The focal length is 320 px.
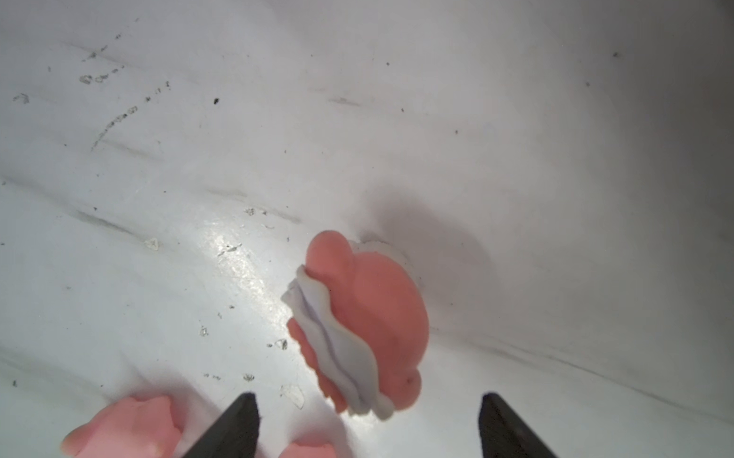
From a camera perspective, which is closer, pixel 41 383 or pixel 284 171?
pixel 284 171

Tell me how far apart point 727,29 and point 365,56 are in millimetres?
135

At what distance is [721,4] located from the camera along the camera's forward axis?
4.59 inches

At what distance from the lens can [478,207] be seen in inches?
5.21

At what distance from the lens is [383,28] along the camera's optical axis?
12.9cm

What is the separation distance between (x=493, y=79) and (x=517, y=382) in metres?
0.120

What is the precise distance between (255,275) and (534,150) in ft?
0.426

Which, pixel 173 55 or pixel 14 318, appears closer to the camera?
pixel 173 55

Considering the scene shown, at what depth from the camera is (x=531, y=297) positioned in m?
0.134

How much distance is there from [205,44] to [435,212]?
119mm

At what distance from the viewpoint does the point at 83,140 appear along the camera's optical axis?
0.147 meters

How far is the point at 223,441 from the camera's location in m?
0.077

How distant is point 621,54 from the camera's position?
12.1 centimetres

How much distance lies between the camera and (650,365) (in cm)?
13.1

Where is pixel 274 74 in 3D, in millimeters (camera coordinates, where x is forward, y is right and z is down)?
(135, -39, -61)

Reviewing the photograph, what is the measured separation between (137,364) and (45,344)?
51 millimetres

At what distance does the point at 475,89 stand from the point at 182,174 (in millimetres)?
132

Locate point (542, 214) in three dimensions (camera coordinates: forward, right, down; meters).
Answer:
(0.130, 0.072, -0.005)

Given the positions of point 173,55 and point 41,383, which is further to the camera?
point 41,383

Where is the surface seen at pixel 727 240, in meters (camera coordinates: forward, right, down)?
(0.124, 0.142, 0.005)

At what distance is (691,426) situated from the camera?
13.2 centimetres
